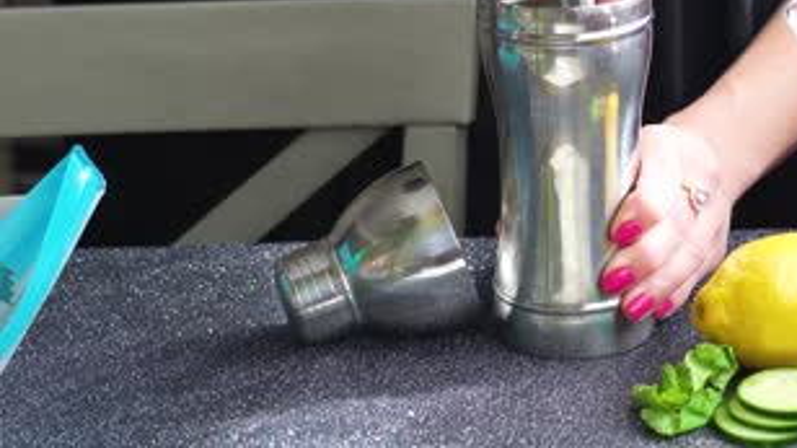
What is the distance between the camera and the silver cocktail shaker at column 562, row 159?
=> 1.31 metres
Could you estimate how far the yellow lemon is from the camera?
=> 1.28 metres
